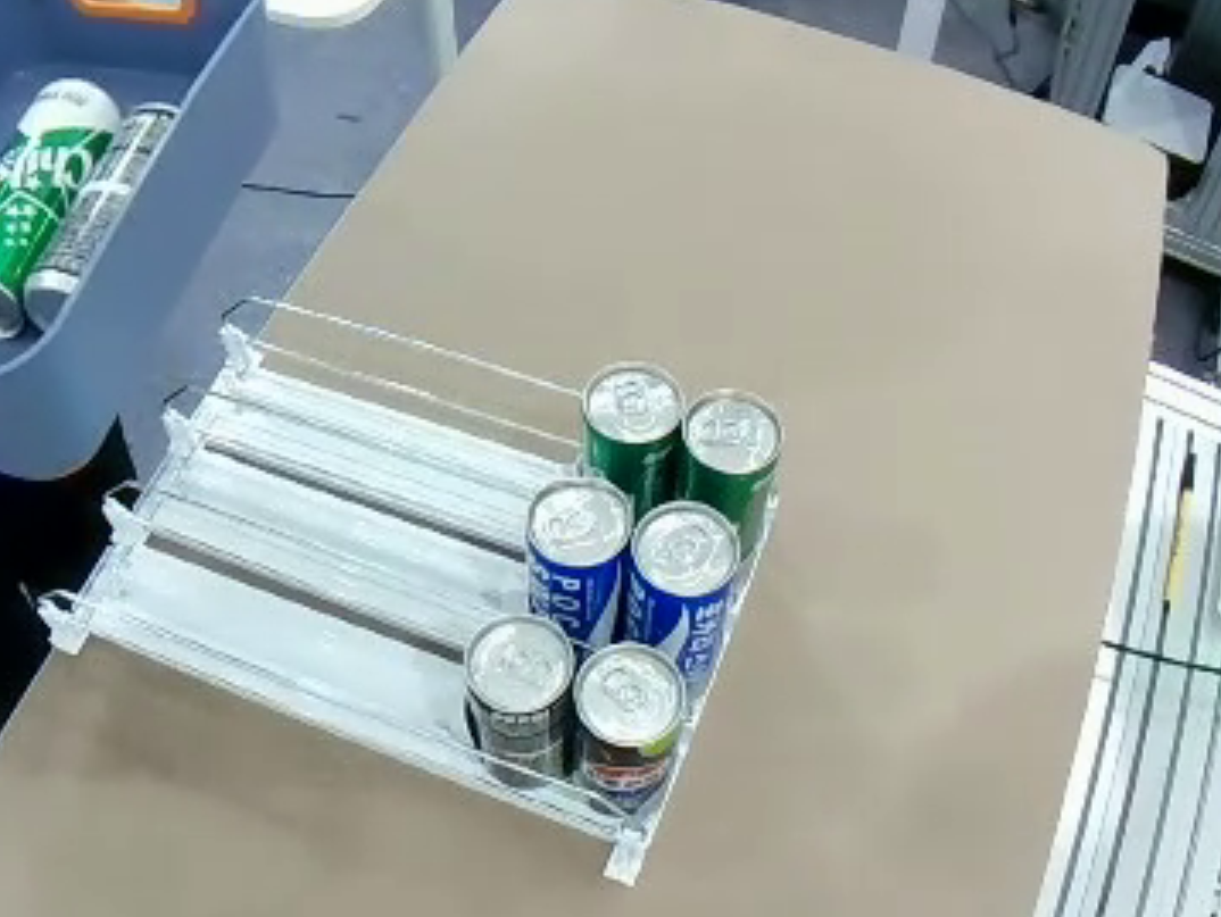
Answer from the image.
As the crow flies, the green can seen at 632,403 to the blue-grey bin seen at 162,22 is 31.9 cm.
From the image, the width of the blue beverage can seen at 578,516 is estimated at 4.4 cm.
